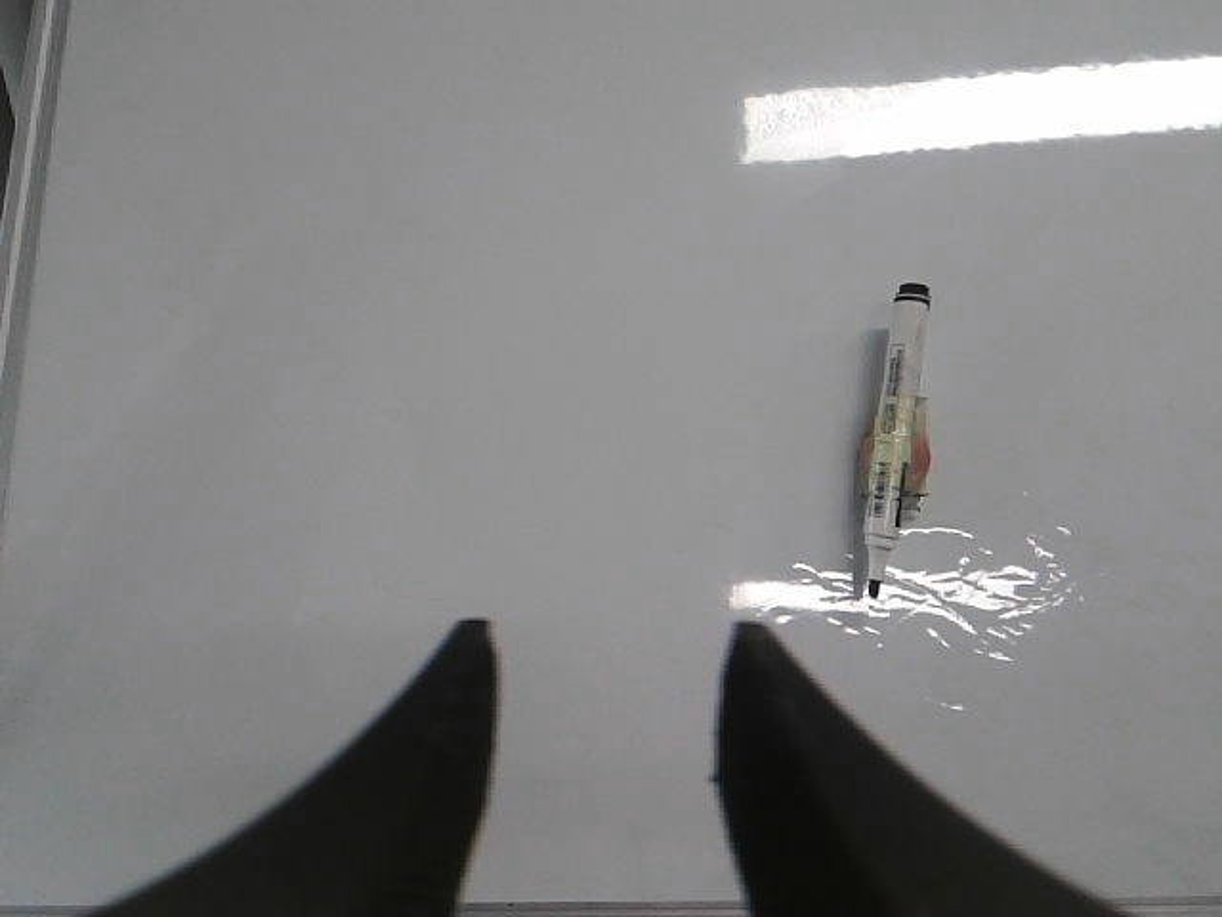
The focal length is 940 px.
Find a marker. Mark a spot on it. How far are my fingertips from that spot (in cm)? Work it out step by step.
Where the fingertips would meet: at (608, 688), depth ≈ 11.6 cm
Marker: at (892, 469), depth ≈ 39.9 cm
Forward = object depth − fingertip depth = 39.9 − 11.6 = 28.3 cm
Right of the fingertips ≈ 11.9 cm
Down from the fingertips ≈ -1.2 cm
Distance = √(forward² + right² + down²) = √(28.3² + 11.9² + (-1.2)²) = 30.7 cm
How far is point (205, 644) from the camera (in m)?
0.42
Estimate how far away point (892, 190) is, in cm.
45.2
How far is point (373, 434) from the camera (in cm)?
44.1
